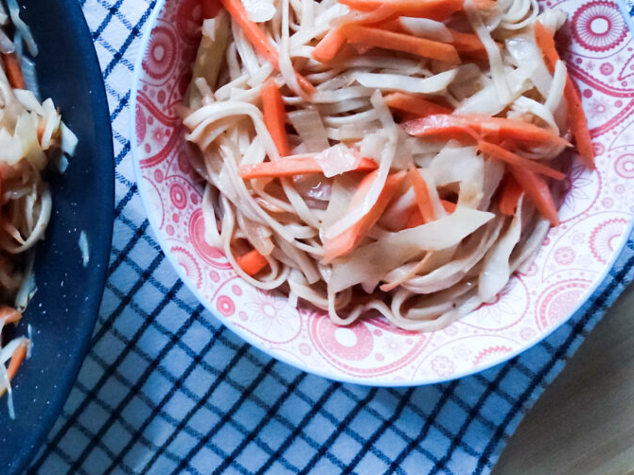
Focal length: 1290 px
Q1. What is the maximum extent of the shredded carrot at [481, 129] in centimetres? Reply in plain English.
A1. From one end to the other, the shredded carrot at [481, 129] is roughly 5.6 centimetres.

Q2. Does the shredded carrot at [481, 129] surpass 2 centimetres in width?
A2. nope

Q3. How much distance separates the camera from the shredded carrot at [481, 129] in centimetres? Reply in plain English.
A3. The photo places the shredded carrot at [481, 129] at a depth of 45.1 centimetres.

